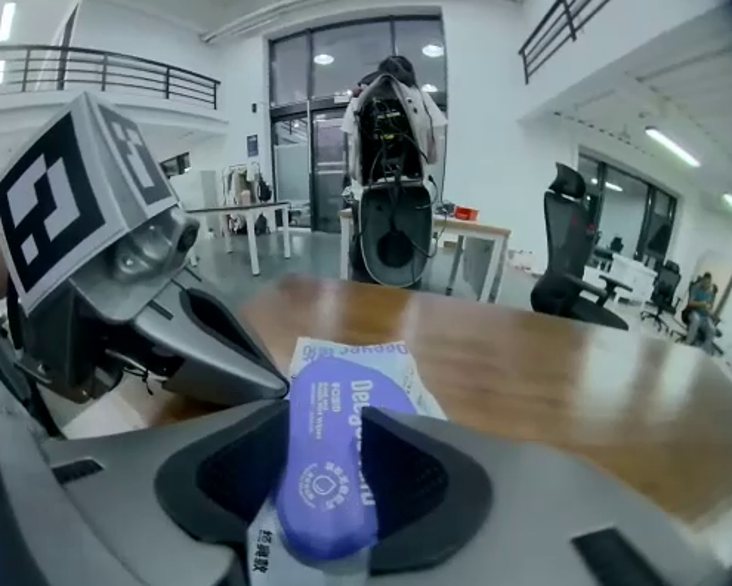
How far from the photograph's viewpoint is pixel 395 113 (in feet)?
2.296

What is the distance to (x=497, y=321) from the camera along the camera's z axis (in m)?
0.281

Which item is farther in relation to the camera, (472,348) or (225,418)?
(472,348)

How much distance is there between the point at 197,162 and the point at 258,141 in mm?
1867

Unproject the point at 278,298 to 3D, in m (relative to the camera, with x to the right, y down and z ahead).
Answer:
(-0.122, 0.007, 0.297)

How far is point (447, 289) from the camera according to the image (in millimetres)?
2217

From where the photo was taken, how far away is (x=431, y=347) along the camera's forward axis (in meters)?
0.226

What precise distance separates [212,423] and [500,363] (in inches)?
9.53

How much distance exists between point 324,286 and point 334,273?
216.1 centimetres

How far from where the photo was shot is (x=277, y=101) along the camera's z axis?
335.8 cm

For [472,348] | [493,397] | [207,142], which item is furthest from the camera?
[207,142]

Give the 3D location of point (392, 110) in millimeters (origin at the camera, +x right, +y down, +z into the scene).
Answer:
(120, -666, 697)

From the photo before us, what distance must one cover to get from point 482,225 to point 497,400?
119.6 cm

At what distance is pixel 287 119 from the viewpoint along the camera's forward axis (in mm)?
3544

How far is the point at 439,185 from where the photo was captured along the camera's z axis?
338.0 cm

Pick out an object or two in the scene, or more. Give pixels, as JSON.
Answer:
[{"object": "lid", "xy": [337, 489]}]

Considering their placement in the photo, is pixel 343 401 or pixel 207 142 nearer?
pixel 343 401

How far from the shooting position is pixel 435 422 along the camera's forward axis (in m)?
0.075
